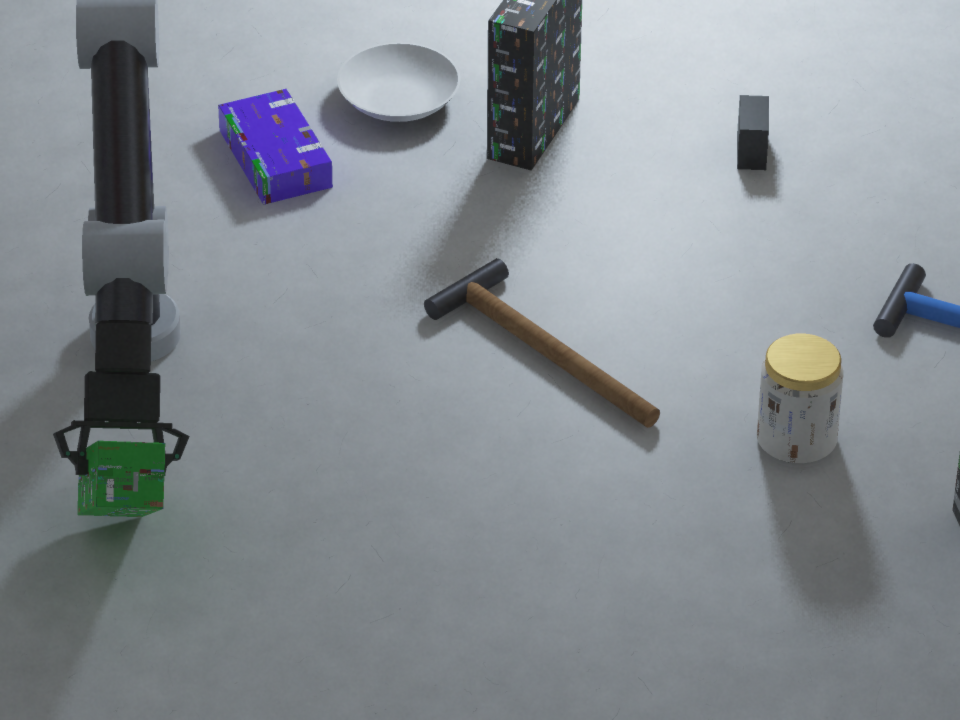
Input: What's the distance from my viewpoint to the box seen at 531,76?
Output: 14.2 ft
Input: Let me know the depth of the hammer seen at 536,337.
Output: 13.7 ft
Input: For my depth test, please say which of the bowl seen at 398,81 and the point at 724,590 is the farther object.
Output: The bowl seen at 398,81
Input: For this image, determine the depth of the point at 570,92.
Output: 14.7 ft
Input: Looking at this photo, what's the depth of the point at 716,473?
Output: 13.2 ft
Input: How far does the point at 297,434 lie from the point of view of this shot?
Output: 13.4 ft
